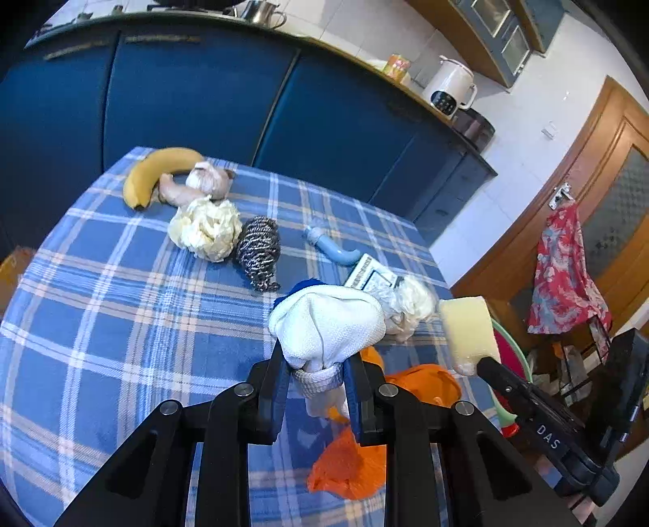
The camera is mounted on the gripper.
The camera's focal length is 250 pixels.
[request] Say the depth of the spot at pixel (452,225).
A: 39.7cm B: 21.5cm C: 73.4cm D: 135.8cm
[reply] D
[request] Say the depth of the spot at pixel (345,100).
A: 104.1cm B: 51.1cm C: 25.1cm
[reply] B
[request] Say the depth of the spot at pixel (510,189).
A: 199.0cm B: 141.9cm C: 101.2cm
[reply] C
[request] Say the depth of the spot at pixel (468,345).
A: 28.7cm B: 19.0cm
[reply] B
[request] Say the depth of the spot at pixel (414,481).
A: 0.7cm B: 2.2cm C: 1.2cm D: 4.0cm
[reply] D
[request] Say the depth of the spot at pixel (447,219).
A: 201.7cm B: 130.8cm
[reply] B
